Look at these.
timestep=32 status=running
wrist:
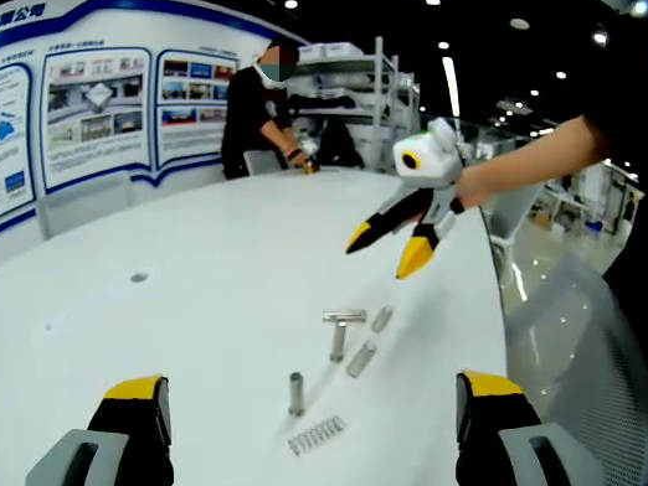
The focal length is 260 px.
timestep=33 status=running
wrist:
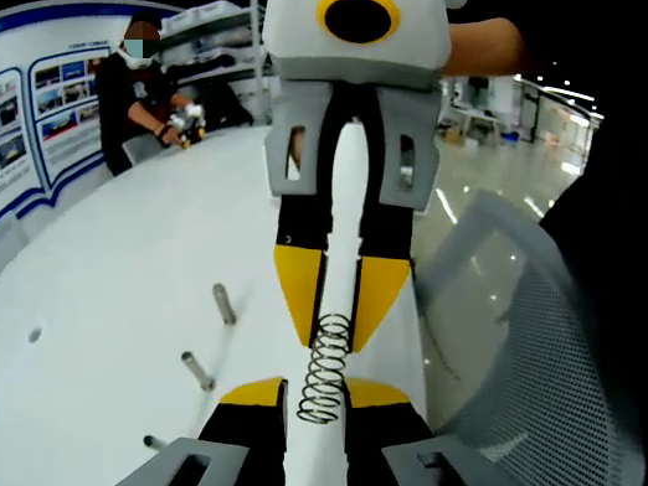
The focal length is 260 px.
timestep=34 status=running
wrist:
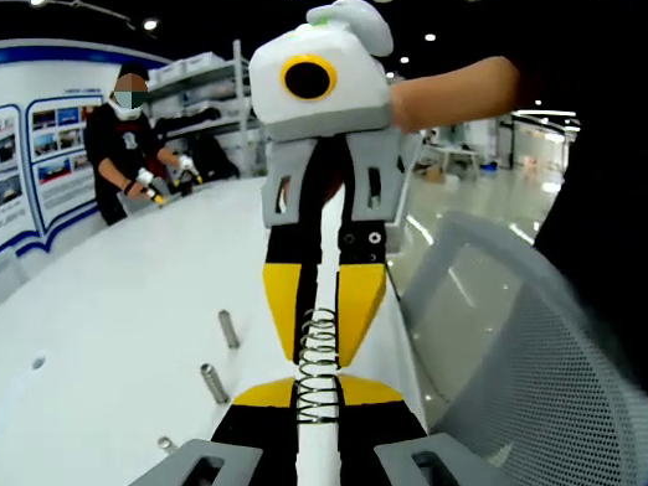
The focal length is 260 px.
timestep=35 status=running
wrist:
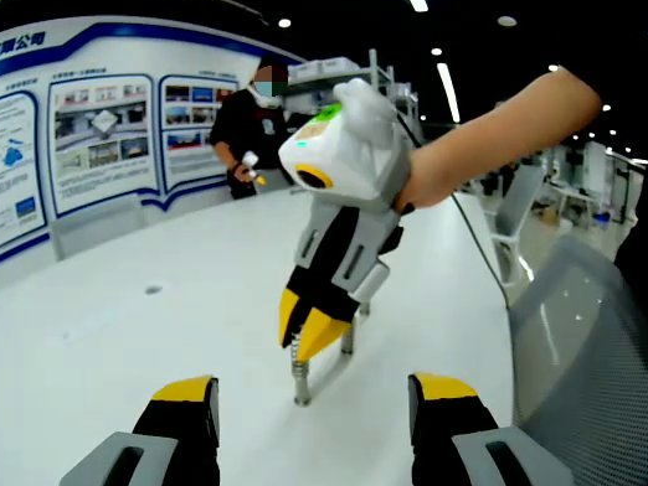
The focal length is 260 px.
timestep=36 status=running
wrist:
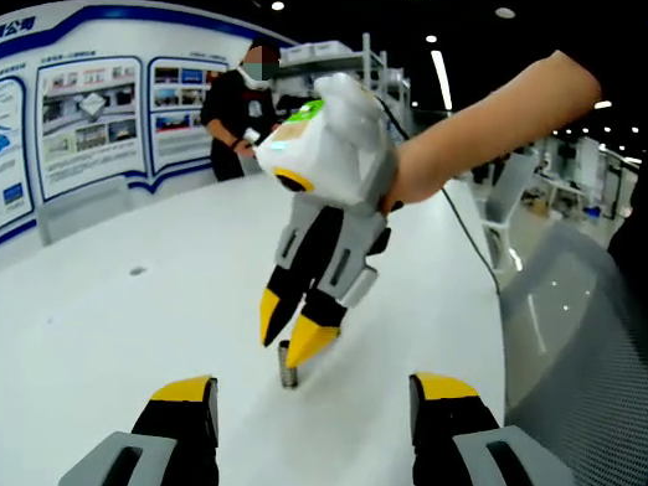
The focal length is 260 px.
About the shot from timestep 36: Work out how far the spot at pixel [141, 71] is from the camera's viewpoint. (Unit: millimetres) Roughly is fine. 1448 mm from the camera.
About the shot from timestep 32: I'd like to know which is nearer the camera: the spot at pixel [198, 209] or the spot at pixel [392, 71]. The spot at pixel [198, 209] sits closer.
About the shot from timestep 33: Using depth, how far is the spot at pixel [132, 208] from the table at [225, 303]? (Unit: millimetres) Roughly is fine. I'd say 571 mm.
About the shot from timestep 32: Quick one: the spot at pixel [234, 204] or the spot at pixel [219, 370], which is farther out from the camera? It would be the spot at pixel [234, 204].
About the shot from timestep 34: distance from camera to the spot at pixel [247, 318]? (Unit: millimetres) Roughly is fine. I'd say 374 mm.
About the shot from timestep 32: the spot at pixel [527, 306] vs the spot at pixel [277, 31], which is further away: The spot at pixel [277, 31] is deeper.
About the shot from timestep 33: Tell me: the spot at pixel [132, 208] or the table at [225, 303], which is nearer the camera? The table at [225, 303], it seems.
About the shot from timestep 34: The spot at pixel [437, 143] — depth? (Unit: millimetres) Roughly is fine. About 5204 mm.
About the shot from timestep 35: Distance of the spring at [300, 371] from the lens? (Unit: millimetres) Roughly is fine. Depth: 211 mm.
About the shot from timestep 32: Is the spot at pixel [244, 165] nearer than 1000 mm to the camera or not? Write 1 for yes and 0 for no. 0
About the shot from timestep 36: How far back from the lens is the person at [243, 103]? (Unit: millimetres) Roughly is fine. Around 1328 mm.
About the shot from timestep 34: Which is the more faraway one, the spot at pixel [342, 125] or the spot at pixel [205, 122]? the spot at pixel [205, 122]
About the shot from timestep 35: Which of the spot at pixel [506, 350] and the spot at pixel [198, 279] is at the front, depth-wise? Going with the spot at pixel [506, 350].
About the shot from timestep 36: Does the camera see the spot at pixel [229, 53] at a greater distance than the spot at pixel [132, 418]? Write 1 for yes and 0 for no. 1
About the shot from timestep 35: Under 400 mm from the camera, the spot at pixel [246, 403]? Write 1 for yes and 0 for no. 1
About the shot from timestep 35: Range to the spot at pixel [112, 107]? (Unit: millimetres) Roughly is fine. Roughly 1354 mm from the viewpoint.
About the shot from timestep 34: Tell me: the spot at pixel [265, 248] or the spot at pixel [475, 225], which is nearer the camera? It looks like the spot at pixel [475, 225] is nearer.
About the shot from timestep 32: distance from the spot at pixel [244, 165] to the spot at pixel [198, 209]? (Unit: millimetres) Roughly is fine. Approximately 781 mm.
